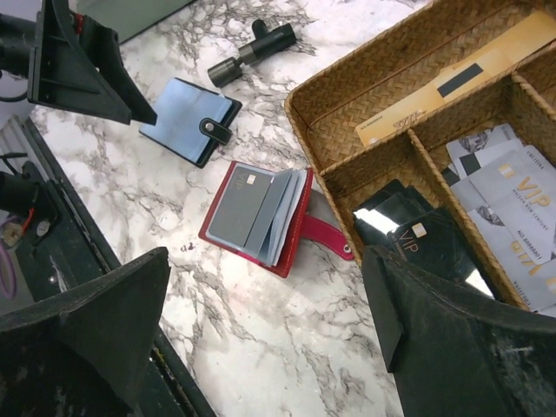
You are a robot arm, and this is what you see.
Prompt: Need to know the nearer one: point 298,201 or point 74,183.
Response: Point 298,201.

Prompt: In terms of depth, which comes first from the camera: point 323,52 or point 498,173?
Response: Point 498,173.

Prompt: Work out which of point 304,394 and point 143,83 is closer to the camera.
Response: Point 304,394.

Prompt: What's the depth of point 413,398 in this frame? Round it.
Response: 0.10 metres.

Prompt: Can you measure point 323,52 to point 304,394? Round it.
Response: 0.38 metres.

